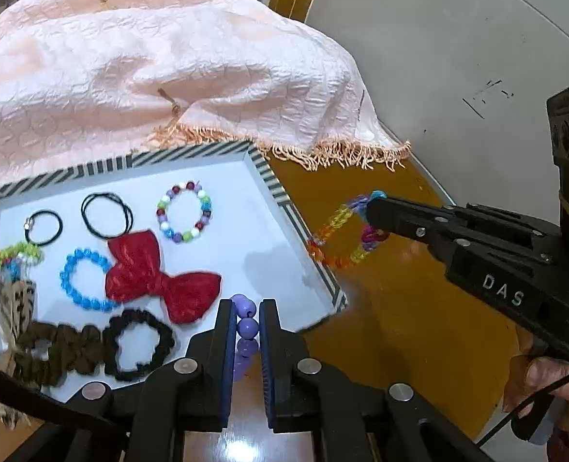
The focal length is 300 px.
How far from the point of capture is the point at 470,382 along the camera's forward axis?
0.308 m

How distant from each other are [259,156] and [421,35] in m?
0.413

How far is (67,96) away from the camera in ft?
0.771

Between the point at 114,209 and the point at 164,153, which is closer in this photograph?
the point at 114,209

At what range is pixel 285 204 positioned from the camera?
0.325 m

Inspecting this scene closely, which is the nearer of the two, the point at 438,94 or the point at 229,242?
the point at 229,242

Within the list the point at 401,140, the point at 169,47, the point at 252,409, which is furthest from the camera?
the point at 401,140

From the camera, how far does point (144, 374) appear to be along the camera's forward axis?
199mm

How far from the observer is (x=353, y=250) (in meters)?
0.362

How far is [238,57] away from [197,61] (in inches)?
2.00

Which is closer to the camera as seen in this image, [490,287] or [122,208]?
[490,287]

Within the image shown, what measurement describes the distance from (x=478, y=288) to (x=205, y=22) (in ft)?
1.435

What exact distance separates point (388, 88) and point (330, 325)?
0.490 meters

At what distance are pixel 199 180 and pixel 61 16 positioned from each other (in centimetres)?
39.9

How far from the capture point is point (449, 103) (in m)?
0.446

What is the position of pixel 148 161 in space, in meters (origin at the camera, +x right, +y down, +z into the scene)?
(-0.150, -0.079, 0.299)

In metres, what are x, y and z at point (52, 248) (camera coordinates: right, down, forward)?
(-0.228, 0.017, 0.228)

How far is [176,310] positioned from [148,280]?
0.120ft

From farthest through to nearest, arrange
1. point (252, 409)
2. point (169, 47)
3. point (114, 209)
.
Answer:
1. point (169, 47)
2. point (114, 209)
3. point (252, 409)

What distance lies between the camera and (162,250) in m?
0.274

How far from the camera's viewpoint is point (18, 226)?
0.221 meters

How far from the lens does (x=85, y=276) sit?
0.230m

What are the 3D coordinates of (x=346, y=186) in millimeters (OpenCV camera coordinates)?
(91, -64, 425)
